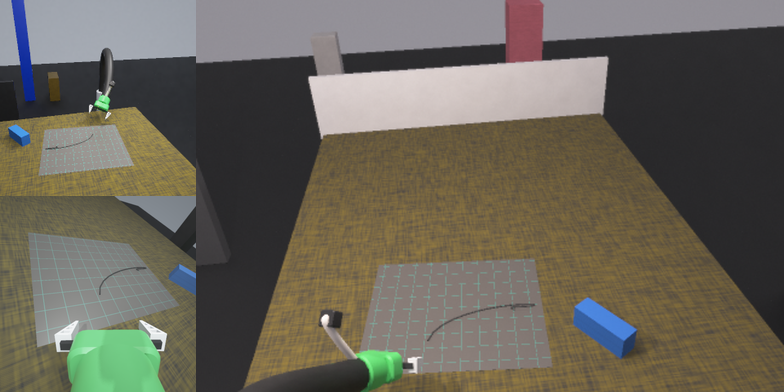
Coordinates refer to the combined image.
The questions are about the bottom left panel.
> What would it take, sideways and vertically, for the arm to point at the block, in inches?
right by 12.4 inches; up by 1.0 inches
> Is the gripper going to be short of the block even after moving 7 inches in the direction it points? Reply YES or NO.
YES
